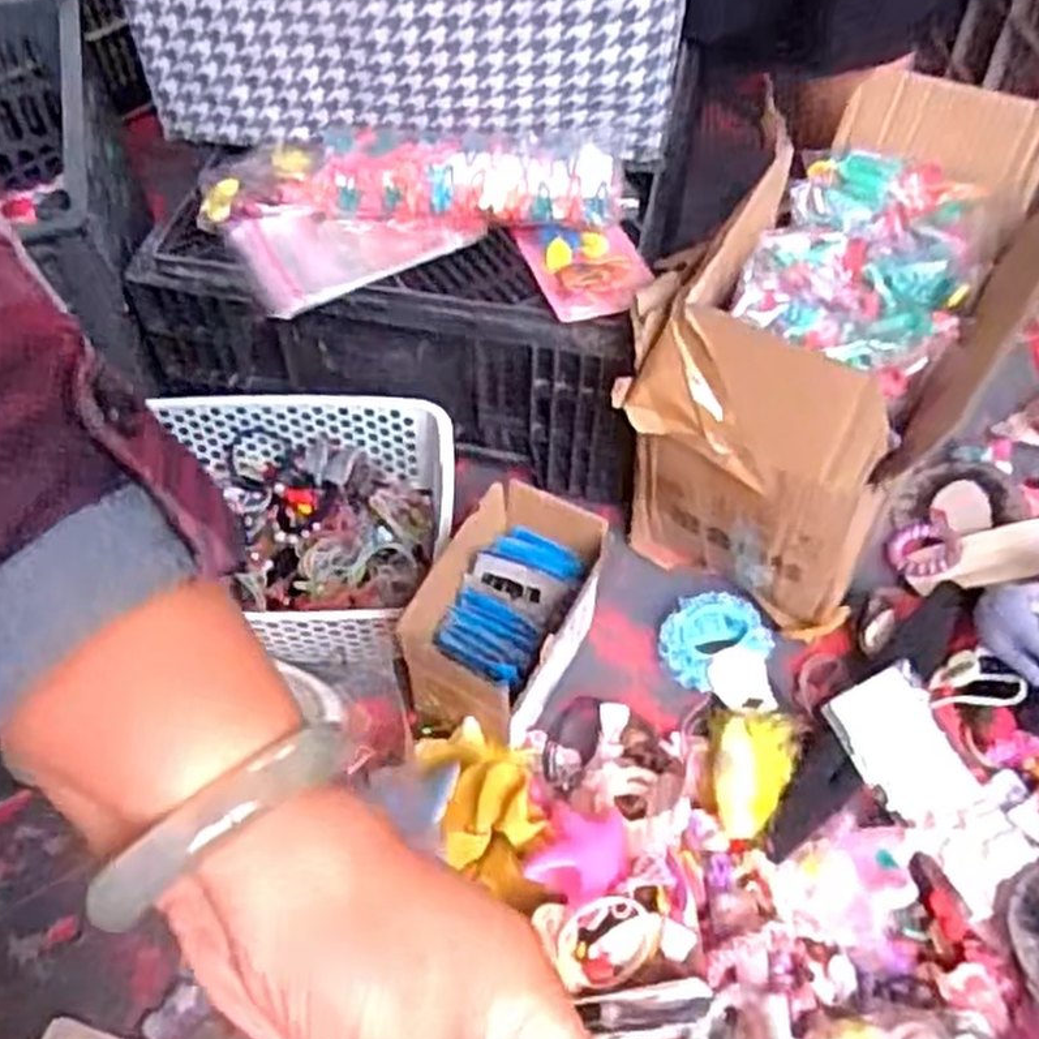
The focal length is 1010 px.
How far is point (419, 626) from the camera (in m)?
0.634
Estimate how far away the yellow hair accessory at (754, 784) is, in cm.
66.0
